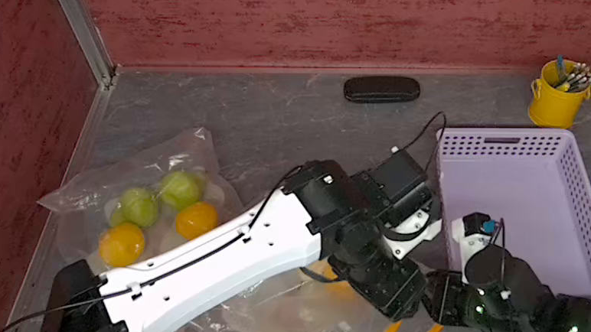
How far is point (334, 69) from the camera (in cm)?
126.5
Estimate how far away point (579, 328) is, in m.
0.577
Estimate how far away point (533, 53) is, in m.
1.220
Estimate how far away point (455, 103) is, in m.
1.185
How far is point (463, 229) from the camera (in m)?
0.746
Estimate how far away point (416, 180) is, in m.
0.573
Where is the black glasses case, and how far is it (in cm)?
(359, 87), 118.5 cm
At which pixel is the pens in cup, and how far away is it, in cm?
(572, 76), 99.4 cm
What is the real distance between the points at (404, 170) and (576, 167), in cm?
54.9
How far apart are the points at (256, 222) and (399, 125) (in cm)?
69.2
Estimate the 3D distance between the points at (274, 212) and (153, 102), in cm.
78.3
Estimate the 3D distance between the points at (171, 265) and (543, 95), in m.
0.839
